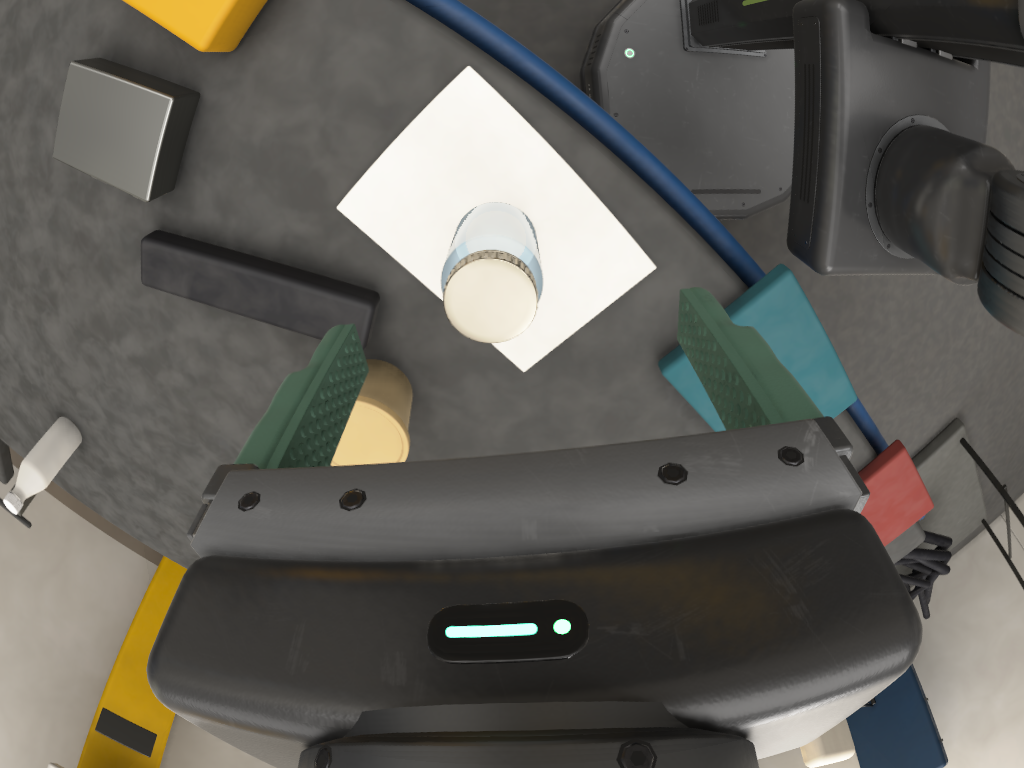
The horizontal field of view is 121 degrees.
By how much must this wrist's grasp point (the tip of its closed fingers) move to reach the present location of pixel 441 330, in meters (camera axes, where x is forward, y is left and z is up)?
(0.335, 0.075, 0.037)

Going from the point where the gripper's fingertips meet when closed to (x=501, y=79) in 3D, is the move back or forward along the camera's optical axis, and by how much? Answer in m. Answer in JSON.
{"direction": "forward", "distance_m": 0.195}

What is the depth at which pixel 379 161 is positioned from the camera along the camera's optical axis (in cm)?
39.4

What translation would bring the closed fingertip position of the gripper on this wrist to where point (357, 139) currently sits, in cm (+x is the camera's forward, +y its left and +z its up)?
(22.0, 14.1, 20.1)

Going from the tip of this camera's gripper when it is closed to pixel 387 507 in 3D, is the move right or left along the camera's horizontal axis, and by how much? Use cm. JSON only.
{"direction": "left", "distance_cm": 2.1}

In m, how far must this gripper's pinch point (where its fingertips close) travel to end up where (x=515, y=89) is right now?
0.307

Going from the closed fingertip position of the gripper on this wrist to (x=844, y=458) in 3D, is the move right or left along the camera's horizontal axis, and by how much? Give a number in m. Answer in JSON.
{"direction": "right", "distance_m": 0.066}

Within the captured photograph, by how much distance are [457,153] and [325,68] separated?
5.79 inches

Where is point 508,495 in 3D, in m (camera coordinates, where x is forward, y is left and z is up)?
(0.071, 0.001, -0.017)

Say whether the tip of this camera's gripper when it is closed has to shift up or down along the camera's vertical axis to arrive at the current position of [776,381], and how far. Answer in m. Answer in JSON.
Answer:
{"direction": "down", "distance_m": 0.018}

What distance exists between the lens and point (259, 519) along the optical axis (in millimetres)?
71

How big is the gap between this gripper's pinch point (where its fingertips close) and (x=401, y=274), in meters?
0.331

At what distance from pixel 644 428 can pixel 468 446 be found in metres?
0.216

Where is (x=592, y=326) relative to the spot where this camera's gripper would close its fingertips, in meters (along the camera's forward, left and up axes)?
(0.333, -0.081, 0.041)

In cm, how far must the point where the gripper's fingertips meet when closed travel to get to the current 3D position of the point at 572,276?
31.5

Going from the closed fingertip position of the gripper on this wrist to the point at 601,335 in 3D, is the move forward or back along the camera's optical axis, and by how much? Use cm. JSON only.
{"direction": "forward", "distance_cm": 33.9}

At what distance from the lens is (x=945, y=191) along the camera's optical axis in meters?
0.278

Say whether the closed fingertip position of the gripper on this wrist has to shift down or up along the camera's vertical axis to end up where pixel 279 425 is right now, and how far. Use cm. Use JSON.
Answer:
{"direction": "down", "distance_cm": 2.9}

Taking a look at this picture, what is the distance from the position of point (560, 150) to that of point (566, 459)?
387mm

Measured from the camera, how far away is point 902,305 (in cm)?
130.1
